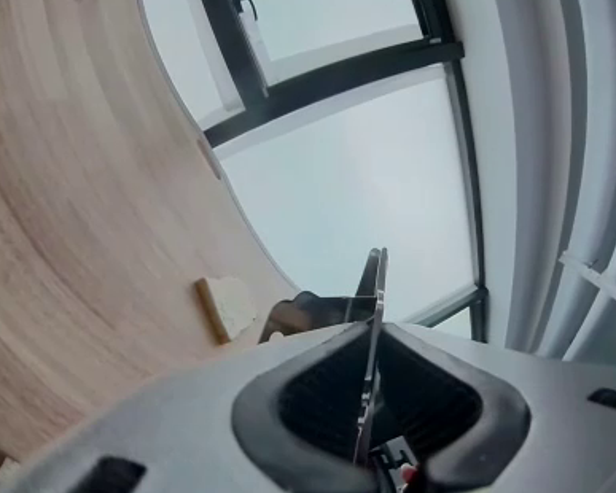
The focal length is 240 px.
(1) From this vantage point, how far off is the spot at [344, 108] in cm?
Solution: 89.3
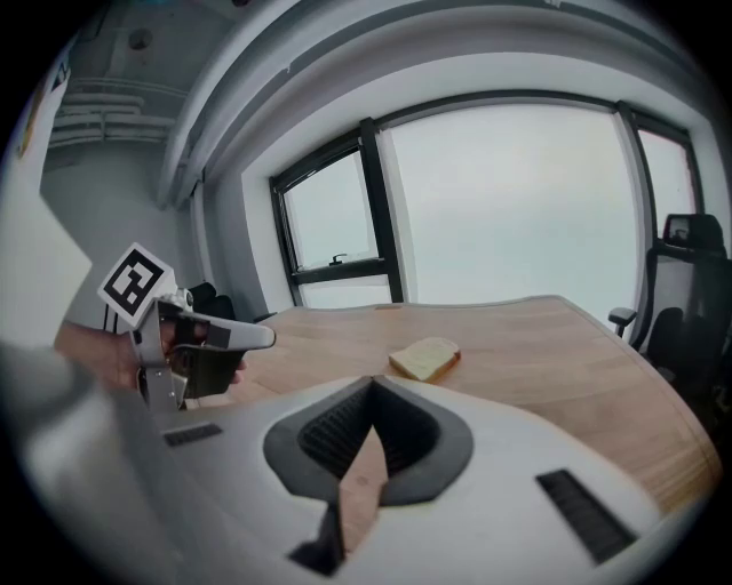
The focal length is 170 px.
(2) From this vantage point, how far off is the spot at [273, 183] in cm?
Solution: 119.9
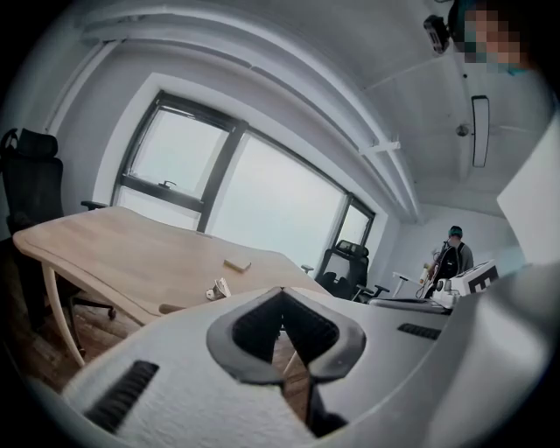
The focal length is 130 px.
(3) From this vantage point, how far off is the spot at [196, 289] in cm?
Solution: 35.5
